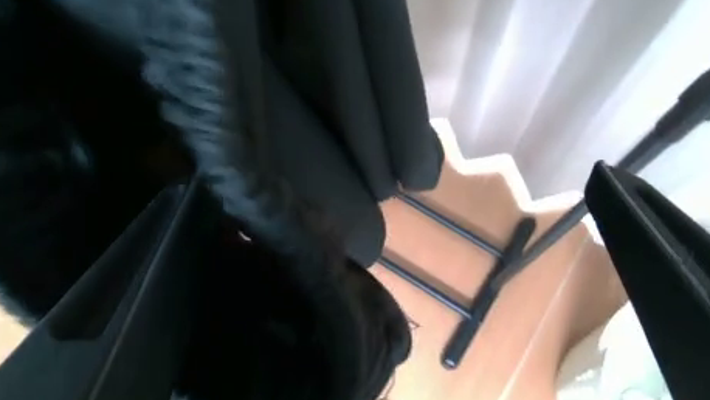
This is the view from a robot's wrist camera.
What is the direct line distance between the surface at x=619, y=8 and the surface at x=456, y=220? 624 mm
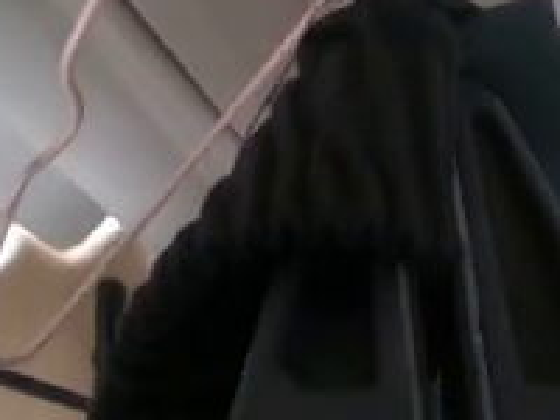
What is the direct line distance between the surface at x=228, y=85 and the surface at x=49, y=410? 694 mm
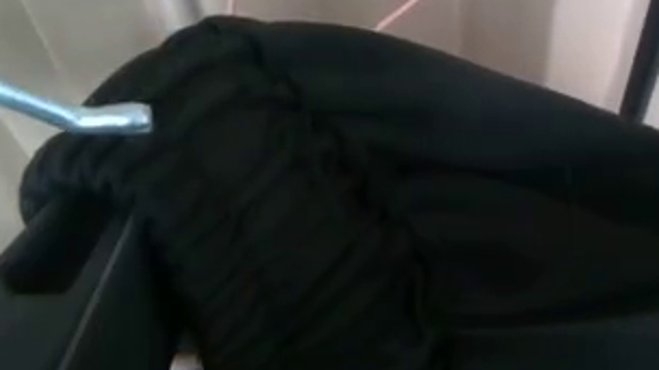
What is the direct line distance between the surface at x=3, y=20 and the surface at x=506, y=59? 623 mm
